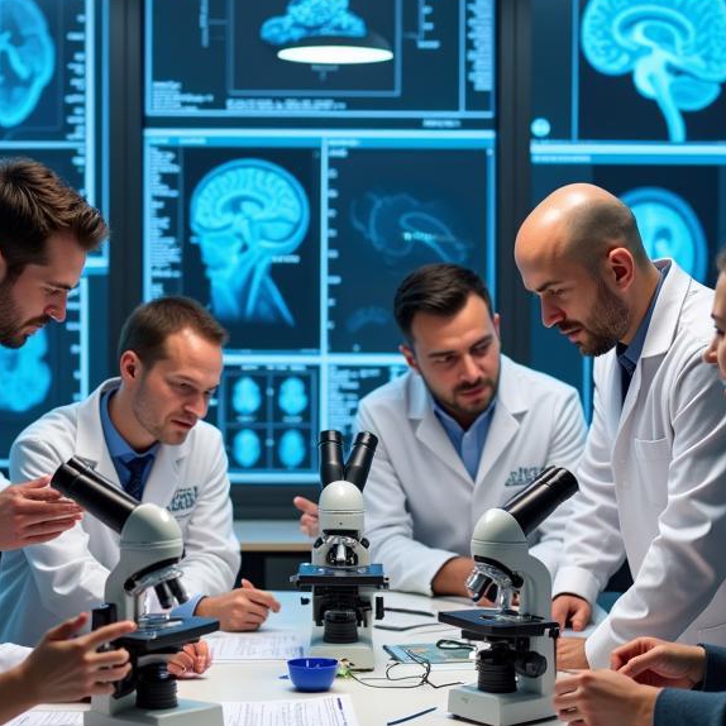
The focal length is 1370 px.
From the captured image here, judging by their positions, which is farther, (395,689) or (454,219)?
(454,219)

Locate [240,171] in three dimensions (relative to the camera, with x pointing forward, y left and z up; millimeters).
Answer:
(4407, 391, 611)

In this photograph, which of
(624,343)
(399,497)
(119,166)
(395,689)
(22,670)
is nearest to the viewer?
(22,670)

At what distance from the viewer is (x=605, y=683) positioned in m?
1.79

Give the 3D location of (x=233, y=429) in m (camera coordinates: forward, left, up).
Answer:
(4.41, 0.42, -0.21)

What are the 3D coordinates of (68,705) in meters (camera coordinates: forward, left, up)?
(2.07, 0.45, -0.52)

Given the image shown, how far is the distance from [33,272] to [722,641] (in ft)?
4.87

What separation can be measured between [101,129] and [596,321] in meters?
2.19

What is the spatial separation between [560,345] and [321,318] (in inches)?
30.5

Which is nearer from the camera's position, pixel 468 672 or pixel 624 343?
pixel 468 672

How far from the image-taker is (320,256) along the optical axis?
14.6ft

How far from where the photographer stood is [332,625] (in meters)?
2.46

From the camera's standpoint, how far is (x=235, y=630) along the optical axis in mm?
2711

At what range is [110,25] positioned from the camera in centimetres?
432

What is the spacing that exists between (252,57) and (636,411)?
219 cm

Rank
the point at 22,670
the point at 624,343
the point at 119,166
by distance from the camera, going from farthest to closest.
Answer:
the point at 119,166 → the point at 624,343 → the point at 22,670

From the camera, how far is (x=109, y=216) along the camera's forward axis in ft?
14.2

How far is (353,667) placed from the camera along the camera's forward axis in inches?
93.2

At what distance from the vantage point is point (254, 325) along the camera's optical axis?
4426mm

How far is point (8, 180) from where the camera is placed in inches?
106

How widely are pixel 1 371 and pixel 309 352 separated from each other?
0.98 m

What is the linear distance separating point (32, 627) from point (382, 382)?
1765 mm
